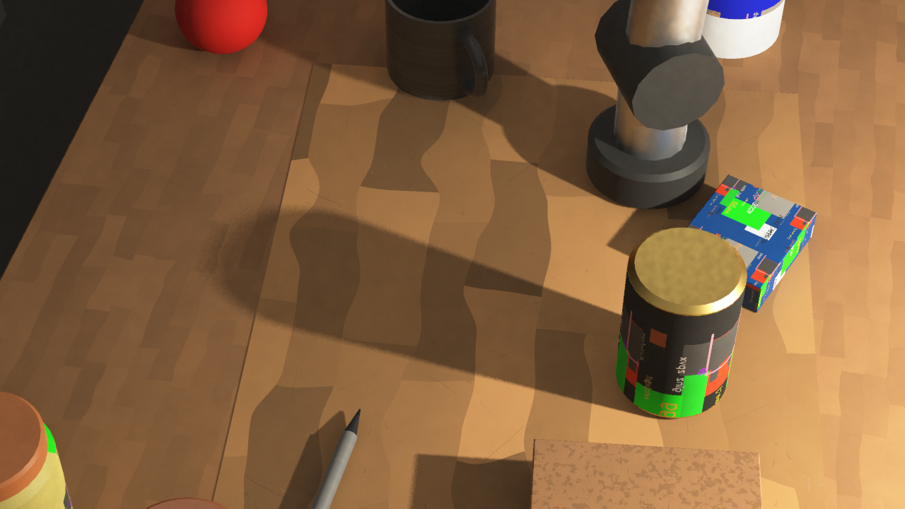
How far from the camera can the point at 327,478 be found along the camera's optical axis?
3.481 feet

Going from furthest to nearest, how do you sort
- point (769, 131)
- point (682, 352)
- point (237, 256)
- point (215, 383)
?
point (769, 131) > point (237, 256) > point (215, 383) > point (682, 352)

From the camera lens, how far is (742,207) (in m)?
1.204

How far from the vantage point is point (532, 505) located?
101.7cm

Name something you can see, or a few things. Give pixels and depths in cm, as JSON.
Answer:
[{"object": "box", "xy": [757, 232], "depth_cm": 118.7}]

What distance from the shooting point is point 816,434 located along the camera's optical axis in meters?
1.099

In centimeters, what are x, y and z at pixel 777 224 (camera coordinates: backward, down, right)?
(-119.3, -2.1, 22.9)

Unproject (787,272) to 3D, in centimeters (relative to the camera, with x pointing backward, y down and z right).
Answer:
(-119.7, 1.3, 23.7)

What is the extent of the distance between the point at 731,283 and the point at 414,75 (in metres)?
0.368

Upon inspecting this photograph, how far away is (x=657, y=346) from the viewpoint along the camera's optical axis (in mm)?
1056

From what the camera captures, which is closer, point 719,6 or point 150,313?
point 150,313

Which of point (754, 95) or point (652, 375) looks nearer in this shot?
point (652, 375)

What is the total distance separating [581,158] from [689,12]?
18.2cm

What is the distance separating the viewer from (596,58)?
135.6 cm

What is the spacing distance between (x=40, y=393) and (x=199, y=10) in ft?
1.140

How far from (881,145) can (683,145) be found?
0.166 m

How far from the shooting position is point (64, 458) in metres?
1.084

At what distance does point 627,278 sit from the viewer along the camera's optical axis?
1.055 m
